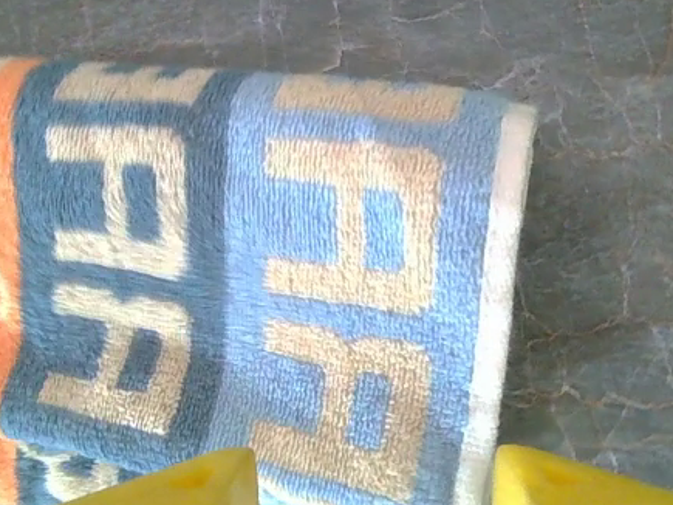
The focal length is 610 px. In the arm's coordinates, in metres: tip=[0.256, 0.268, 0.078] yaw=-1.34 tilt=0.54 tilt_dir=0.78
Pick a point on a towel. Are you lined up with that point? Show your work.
Towel: at (141, 268)
Where the gripper would land: (428, 411)
Gap right in the picture ≈ -0.071 m
Gap up in the picture ≈ 0.030 m
Picture right, in the arm's axes = (cos(yaw), sin(yaw)) = (cos(-1.34), sin(-1.34)) = (0.229, -0.973)
Picture up, in the arm's axes = (-sin(yaw), cos(yaw)) = (0.973, 0.229)
Move = gap right × picture right + gap up × picture up = -0.071 × (0.229, -0.973) + 0.030 × (0.973, 0.229) = (0.013, 0.076) m
Goal = tip + move = (0.256, 0.268) + (0.013, 0.076) = (0.269, 0.344) m
Distance to move = √(0.013² + 0.076²) = 0.077 m
Lined up (within 0.02 m)? 0.077 ≥ 0.02, so no
